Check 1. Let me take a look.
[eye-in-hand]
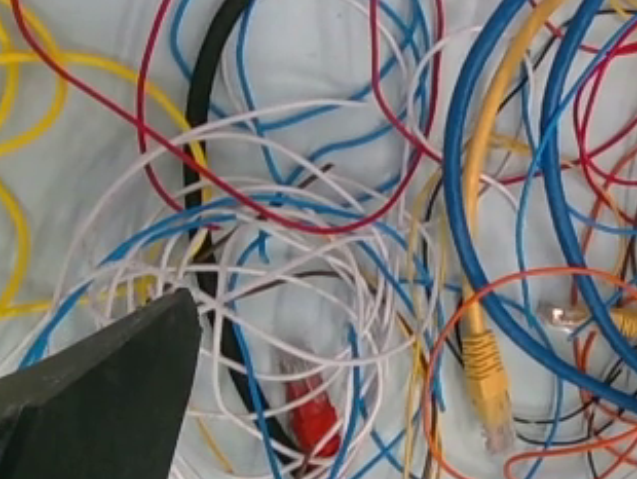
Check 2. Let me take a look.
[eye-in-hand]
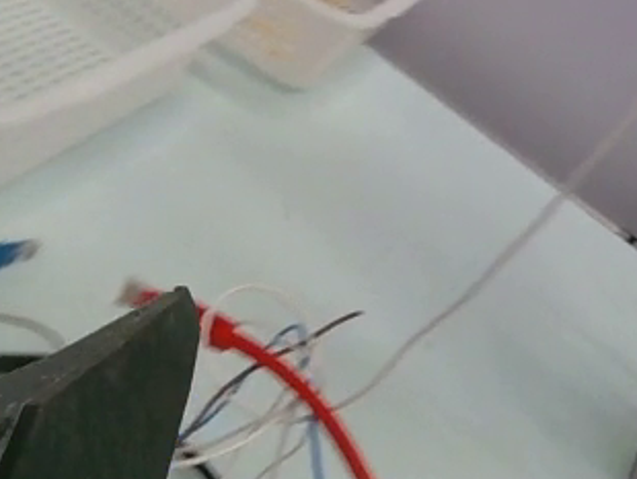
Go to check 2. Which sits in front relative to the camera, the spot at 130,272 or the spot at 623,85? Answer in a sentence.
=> The spot at 130,272 is the nearer one.
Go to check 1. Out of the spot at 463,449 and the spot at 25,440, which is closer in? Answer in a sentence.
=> That would be the spot at 25,440.
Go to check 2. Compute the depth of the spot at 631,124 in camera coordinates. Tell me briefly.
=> Roughly 0.750m.
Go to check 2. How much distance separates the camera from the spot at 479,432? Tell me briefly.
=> Depth: 0.509m.
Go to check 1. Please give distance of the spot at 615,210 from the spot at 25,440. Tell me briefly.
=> Approximately 0.244m.
